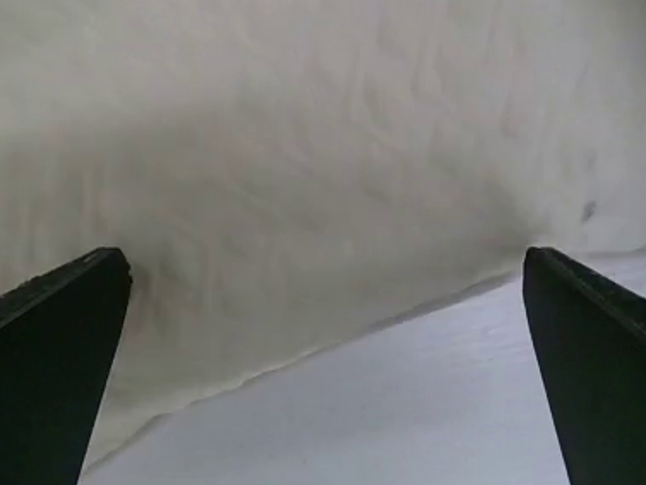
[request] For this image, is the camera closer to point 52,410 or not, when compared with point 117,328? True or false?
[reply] True.
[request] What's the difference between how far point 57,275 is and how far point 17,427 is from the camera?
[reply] Point 57,275 is farther by 2.2 cm.
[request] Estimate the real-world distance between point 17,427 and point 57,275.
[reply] approx 3.2 cm
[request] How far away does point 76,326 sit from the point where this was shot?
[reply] It's about 12.8 cm away.
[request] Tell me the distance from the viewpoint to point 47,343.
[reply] Close to 11.6 cm.
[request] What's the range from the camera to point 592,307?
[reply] Around 10.8 cm.
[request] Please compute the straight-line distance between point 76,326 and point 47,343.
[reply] They're about 1.2 cm apart.
